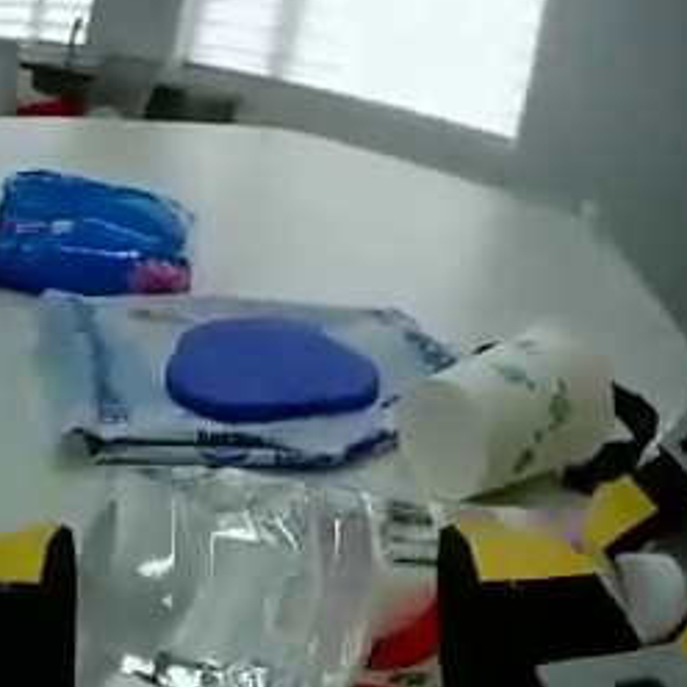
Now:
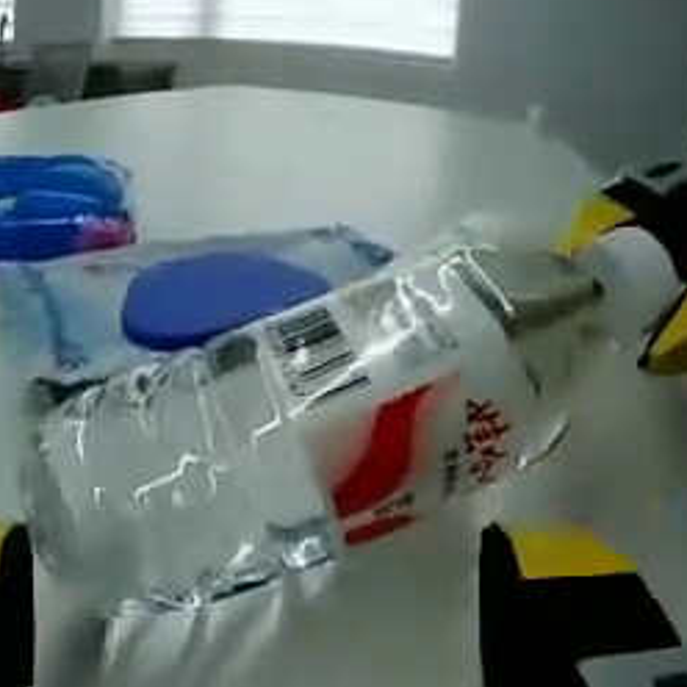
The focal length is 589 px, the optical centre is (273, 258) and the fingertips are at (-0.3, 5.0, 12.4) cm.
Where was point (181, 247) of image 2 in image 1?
[236, 306]
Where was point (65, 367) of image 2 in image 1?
[105, 420]
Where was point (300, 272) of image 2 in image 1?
[352, 356]
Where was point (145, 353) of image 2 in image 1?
[187, 416]
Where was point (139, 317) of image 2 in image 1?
[186, 377]
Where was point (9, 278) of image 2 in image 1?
[58, 308]
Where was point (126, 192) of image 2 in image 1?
[187, 238]
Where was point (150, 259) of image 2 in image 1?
[204, 314]
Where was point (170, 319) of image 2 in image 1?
[218, 387]
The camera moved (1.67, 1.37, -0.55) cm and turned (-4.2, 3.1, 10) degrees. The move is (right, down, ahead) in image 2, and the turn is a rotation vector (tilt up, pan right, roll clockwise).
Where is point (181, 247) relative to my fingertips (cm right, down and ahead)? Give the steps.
Match in image 1: (236, 306)
Lens distortion: small
Corrected for the turn = (236, 306) rotated by (4.2, -3.1, -10) degrees = (209, 272)
Disparity in x = 209 − 181 = 28 px
Pixels from centre = 209 − 273 = -64 px
Depth = (focal length × move right − pixels from centre × move ahead) / disparity = (589 × 1.67 − (-64) × (-0.55)) / 28 = (983.63 − 35.2) / 28 = 948.43 / 28 = 33.9 cm
Right of the camera = (x − centre x) × depth / focal length = (181 − 273) × 33.9 / 589 = -5.3 cm
Down from the camera = (y − centre y) × depth / focal length = (247 − 258) × 33.9 / 589 = -0.6 cm
From the fingertips = (right, down, depth) − fingertips = (-5.3, -0.6, 33.9) − (-0.3, 5.0, 12.4) = (-5.0, -5.6, 21.5) cm
Between the fingers? no
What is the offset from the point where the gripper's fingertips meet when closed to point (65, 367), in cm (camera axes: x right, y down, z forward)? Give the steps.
Match in image 1: (105, 420)
Lens distortion: too large to triangulate
Estimated depth ≈ 21.7 cm
Right of the camera ≈ -8.1 cm
Down from the camera ≈ 4.2 cm
From the fingertips = (right, down, depth) − fingertips = (-8.1, 4.2, 21.7) − (-0.3, 5.0, 12.4) = (-7.8, -0.8, 9.3) cm
Between the fingers? no
